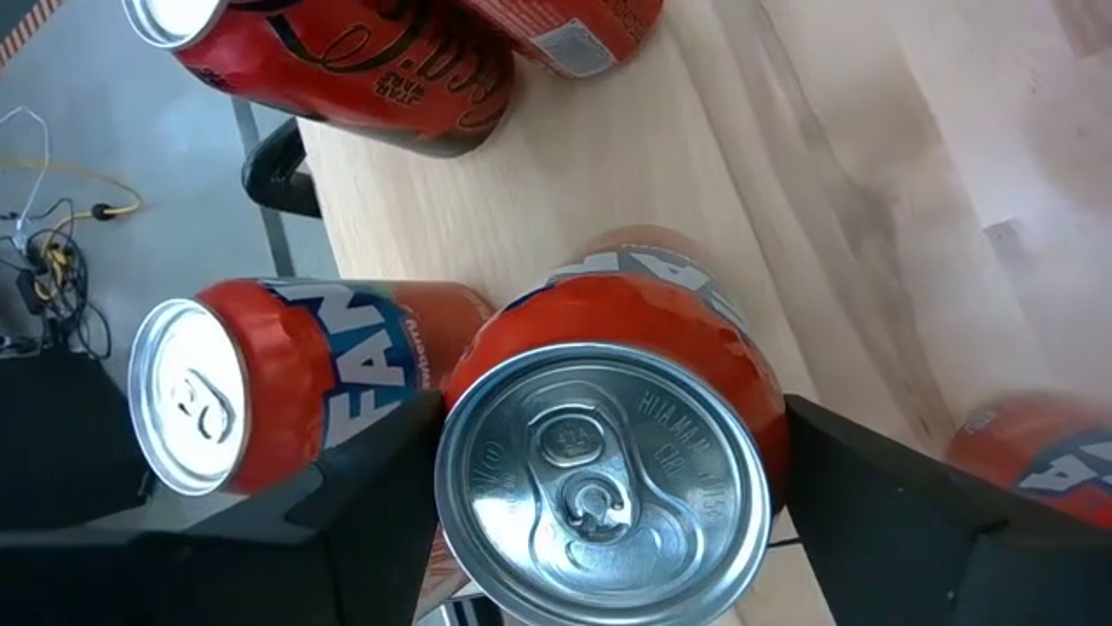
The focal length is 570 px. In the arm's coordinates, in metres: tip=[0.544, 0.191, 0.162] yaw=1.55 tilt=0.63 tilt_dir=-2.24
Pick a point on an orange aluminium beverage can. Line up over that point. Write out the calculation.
Orange aluminium beverage can: pixel (1032, 442)
Where the gripper would land: (613, 416)
Error right in the picture ≈ 0.081 m
Error up in the picture ≈ -0.014 m
Picture right, in the arm's axes = (cos(yaw), sin(yaw)) = (cos(1.55), sin(1.55)) = (0.021, 1.000)
Picture up, in the arm's axes = (-sin(yaw), cos(yaw)) = (-1.000, 0.021)
Move = error right * picture right + error up * picture up = 0.081 * (0.021, 1.000) + (-0.014) * (-1.000, 0.021) = (0.016, 0.081) m
New position = tip + move = (0.544, 0.191) + (0.016, 0.081) = (0.560, 0.272) m
Length of the move = sqrt(0.016^2 + 0.081^2) = 0.083 m
Already lined up (within 0.02 m)? 0.083 >= 0.02, so no
